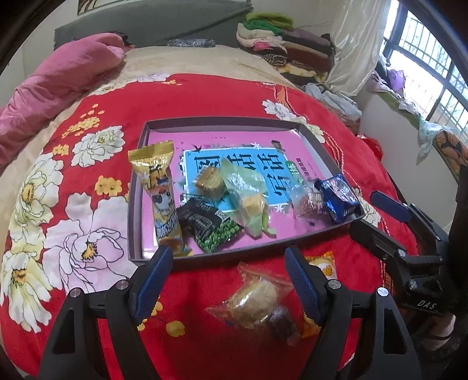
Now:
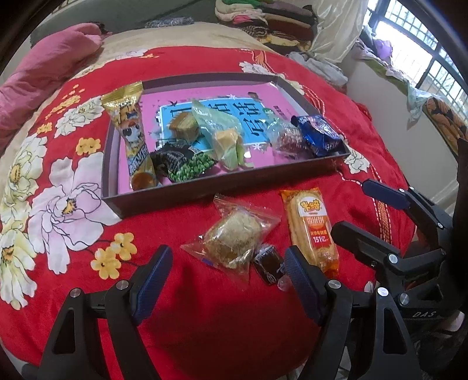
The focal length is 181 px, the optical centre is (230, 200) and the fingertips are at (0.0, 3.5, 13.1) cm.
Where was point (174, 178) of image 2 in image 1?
[202, 245]
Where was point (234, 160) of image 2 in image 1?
[259, 226]
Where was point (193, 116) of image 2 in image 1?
[220, 174]
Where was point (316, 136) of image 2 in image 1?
[336, 203]
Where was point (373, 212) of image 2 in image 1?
[378, 272]
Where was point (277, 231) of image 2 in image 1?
[292, 295]
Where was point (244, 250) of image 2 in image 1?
[263, 315]
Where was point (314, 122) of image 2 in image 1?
[336, 187]
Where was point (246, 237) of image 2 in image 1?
[265, 305]
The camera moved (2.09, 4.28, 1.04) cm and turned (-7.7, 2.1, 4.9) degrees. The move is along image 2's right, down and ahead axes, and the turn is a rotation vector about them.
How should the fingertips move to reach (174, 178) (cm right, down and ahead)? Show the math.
Match in image 1: (202, 245)
Lens distortion: small
With the camera's turn undone = (202, 245) rotated by (7.7, -2.1, -4.9) degrees = (199, 223)
Shift in y = 223 − 178 = 45 px
Pixels from centre = 223 − 200 = 23 px
Depth = (focal length × move down − pixels from centre × move ahead) ÷ shift = (181 × 4.28 − 23 × 1.04) ÷ 45 = (774.68 − 23.92) ÷ 45 = 750.76 ÷ 45 = 16.7 cm
Right of the camera ≈ -5.4 cm
Down from the camera ≈ -2.1 cm
Offset = (right, down, depth) − fingertips = (-5.4, -2.1, 16.7) − (0.0, 3.5, 13.1) = (-5.4, -5.6, 3.6) cm
Between the fingers? no
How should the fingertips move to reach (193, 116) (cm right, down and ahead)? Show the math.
Match in image 1: (220, 174)
Lens distortion: too large to triangulate
Depth ≈ 19.5 cm
Right of the camera ≈ -4.3 cm
Down from the camera ≈ -9.9 cm
Offset = (right, down, depth) − fingertips = (-4.3, -9.9, 19.5) − (0.0, 3.5, 13.1) = (-4.3, -13.4, 6.4) cm
Between the fingers? no
